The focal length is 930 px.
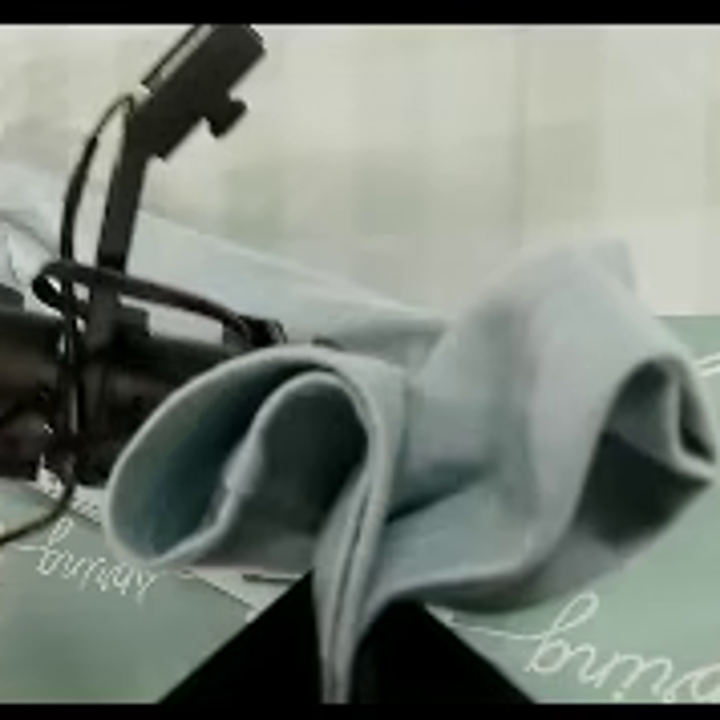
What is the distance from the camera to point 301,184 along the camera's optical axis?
0.459m

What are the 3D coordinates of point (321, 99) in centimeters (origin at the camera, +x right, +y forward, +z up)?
(-1.9, 45.2, 12.5)

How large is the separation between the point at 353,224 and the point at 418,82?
69 millimetres

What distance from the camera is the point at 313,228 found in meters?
0.456

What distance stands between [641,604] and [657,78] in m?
0.207

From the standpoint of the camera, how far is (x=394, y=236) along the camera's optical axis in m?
0.432

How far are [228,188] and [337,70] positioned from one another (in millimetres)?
83

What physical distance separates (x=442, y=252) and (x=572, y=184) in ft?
0.209

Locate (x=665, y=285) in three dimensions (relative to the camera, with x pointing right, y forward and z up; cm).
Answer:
(11.9, 36.9, 2.9)

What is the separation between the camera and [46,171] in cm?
54.3

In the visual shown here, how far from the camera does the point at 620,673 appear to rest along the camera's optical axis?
37.5 centimetres

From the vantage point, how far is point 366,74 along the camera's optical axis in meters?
0.438

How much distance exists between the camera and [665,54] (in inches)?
14.46

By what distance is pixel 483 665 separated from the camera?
142mm

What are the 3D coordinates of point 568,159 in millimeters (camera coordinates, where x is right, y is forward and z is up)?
(85, 389, 82)

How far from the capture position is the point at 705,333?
1.187 feet

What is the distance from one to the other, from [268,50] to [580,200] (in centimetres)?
18.0

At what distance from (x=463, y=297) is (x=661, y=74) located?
0.117 metres
